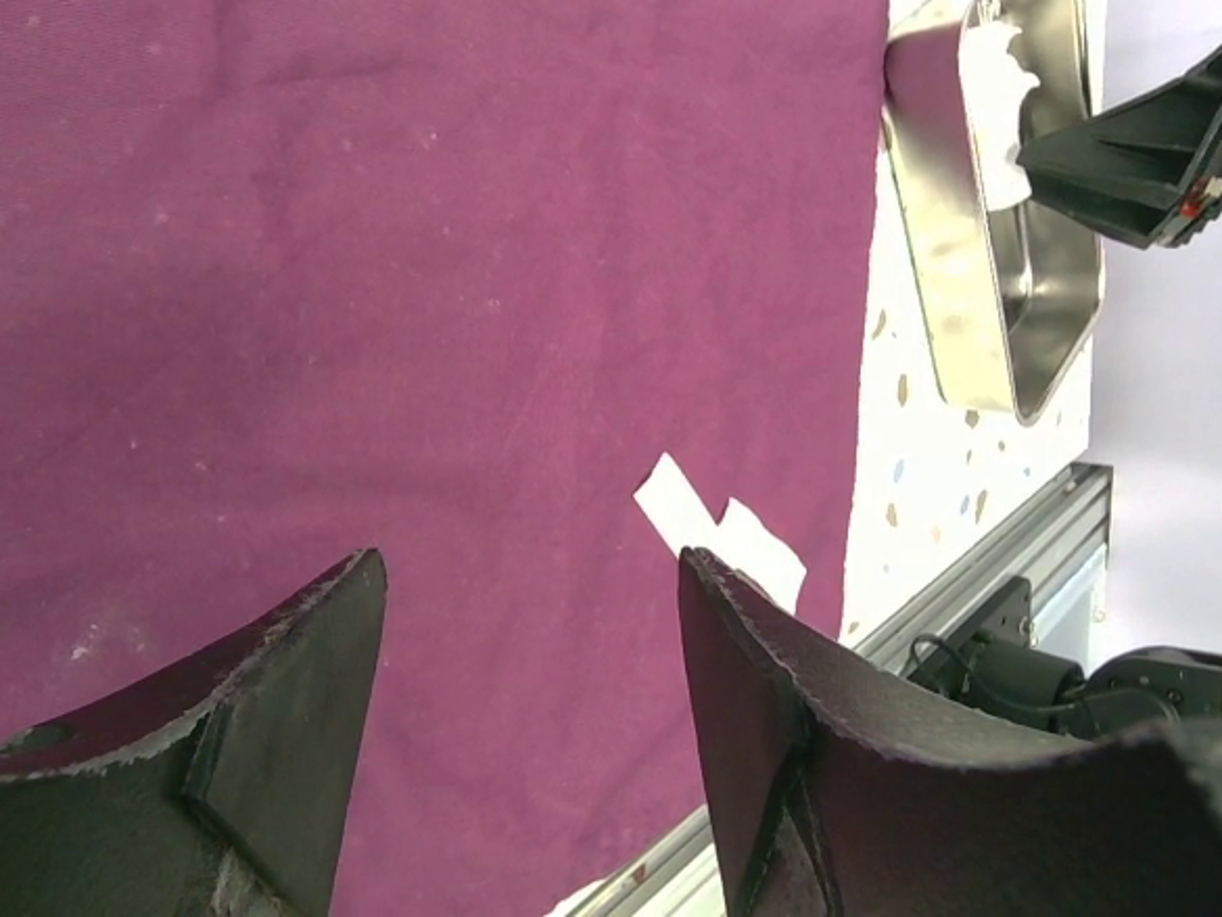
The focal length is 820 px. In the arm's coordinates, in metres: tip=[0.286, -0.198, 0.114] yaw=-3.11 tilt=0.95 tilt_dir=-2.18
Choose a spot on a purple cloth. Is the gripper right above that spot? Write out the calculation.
Purple cloth: pixel (324, 237)
Going straight down, the gripper lands at: (309, 473)
Error right in the picture ~ 0.007 m
Error up in the picture ~ 0.064 m
Picture right, in the arm's axes = (cos(yaw), sin(yaw)) = (cos(-3.11), sin(-3.11)) = (-1.000, -0.032)
Picture up, in the arm's axes = (-sin(yaw), cos(yaw)) = (0.032, -1.000)
Move = error right * picture right + error up * picture up = 0.007 * (-1.000, -0.032) + 0.064 * (0.032, -1.000) = (-0.005, -0.064) m
Goal = tip + move = (0.286, -0.198) + (-0.005, -0.064) = (0.281, -0.262) m
Length of the move = sqrt((-0.005)**2 + (-0.064)**2) = 0.064 m
Lined up (within 0.02 m)? 0.064 >= 0.02, so no
